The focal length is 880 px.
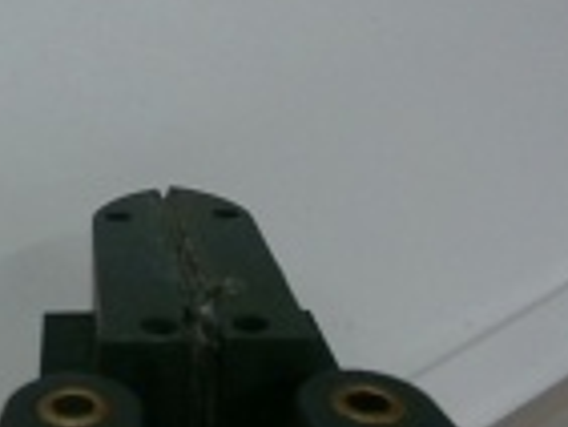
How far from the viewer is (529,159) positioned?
14.6cm

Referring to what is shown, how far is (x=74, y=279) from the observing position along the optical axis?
98mm

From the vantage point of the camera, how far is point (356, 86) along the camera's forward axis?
0.495 feet

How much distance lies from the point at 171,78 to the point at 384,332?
67mm

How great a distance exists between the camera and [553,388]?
96 mm

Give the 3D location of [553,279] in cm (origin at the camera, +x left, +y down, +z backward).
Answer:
(-3.5, 0.9, -12.7)

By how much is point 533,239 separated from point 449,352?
4.0 centimetres

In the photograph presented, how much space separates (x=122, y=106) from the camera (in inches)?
5.58

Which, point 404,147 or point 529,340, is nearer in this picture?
point 529,340

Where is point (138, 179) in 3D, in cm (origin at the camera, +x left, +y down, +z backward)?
(2.0, -0.5, -11.8)

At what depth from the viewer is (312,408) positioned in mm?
71

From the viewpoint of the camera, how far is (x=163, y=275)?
0.084 meters

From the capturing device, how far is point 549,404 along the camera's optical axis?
99 millimetres

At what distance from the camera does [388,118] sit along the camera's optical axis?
14.7 cm

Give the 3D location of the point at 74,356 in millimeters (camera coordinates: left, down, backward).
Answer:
(20, 14, -81)

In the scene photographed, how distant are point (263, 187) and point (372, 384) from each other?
0.051 metres

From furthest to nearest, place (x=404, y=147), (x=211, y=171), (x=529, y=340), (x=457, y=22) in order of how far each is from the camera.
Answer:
1. (x=457, y=22)
2. (x=404, y=147)
3. (x=211, y=171)
4. (x=529, y=340)

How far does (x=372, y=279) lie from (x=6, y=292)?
4.6cm

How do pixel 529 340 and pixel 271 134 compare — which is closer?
pixel 529 340

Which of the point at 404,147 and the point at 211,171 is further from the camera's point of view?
the point at 404,147

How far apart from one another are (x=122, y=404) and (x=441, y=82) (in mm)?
101

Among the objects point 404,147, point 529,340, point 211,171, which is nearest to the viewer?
point 529,340

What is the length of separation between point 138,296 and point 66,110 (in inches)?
2.66
